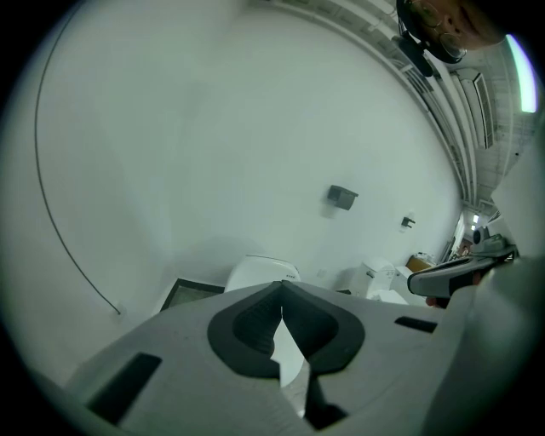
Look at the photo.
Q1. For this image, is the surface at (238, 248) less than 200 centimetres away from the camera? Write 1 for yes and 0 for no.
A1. 1

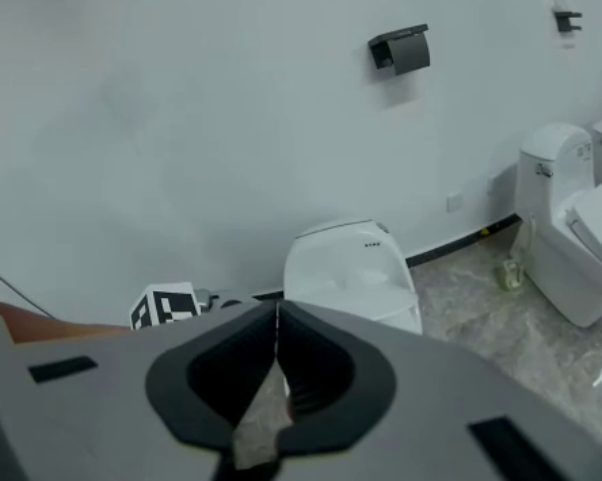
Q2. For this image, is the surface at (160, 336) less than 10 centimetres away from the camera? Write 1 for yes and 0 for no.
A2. 1

